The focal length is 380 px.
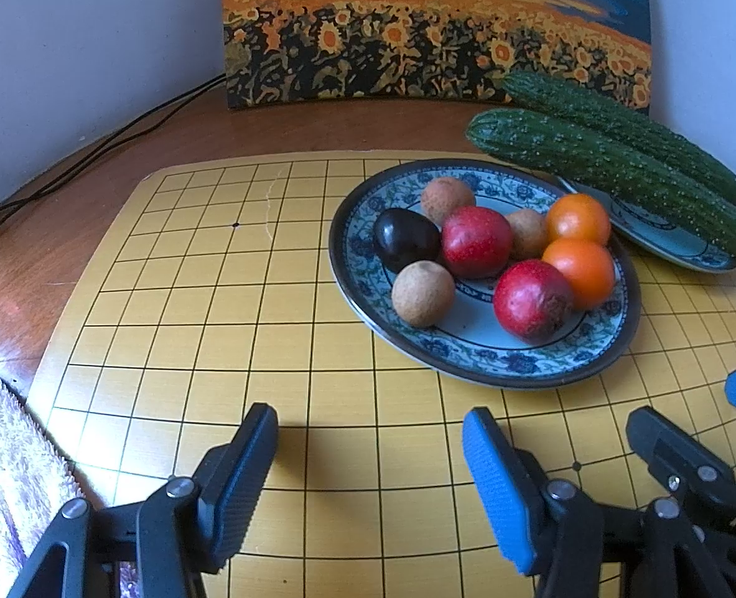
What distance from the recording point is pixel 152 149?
285mm

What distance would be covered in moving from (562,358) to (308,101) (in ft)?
1.050

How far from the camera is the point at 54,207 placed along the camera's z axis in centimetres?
23.8

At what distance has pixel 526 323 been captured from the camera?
123mm

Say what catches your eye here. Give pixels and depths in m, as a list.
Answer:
- dark plum (405, 239): 0.148 m
- yellow grid board (260, 327): 0.150 m
- sunflower painting (433, 2): 0.283 m
- blue-patterned plate (602, 348): 0.129 m

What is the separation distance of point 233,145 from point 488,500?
0.949 ft

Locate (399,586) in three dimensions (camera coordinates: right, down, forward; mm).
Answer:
(9, 83, 88)

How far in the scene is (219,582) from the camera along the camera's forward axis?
0.085 m

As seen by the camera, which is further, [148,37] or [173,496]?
[148,37]

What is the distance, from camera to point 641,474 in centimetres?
10.5

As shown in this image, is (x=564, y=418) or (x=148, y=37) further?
(x=148, y=37)

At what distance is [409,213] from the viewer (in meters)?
0.152

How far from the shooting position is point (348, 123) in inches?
11.45

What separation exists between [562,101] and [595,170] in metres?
0.101

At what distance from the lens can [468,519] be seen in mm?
101

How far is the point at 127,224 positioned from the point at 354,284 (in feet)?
0.524

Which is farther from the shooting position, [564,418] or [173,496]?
[564,418]

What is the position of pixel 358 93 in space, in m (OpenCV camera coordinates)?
(-0.009, -0.198, 0.328)
